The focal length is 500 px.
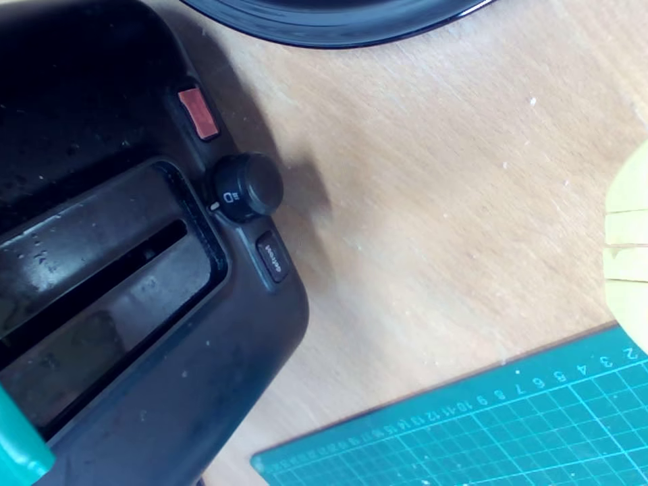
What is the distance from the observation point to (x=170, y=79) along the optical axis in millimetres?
253

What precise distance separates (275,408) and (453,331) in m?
0.212

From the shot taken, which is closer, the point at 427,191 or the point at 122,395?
the point at 122,395

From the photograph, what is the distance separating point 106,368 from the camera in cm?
19.9

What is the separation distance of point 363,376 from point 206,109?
238 mm

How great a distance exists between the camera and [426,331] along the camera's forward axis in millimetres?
344

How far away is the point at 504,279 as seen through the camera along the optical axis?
29.9cm

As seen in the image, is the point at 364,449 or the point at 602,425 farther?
the point at 364,449

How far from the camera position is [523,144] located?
26.0 cm

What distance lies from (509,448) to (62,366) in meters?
0.306

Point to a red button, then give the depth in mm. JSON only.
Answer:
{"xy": [199, 113], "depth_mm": 263}

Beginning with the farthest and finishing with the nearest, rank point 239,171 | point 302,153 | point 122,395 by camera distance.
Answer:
point 302,153
point 239,171
point 122,395

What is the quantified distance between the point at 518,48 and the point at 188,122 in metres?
0.165

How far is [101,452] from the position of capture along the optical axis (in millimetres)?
191

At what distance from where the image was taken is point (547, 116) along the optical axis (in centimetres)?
24.9

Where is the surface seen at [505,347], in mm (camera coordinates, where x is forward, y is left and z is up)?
(321, -118, -67)

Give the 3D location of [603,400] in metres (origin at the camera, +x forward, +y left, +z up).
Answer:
(0.306, -0.172, -0.097)

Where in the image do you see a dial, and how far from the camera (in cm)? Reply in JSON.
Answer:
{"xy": [247, 187], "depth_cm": 25.2}

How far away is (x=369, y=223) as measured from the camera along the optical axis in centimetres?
32.5
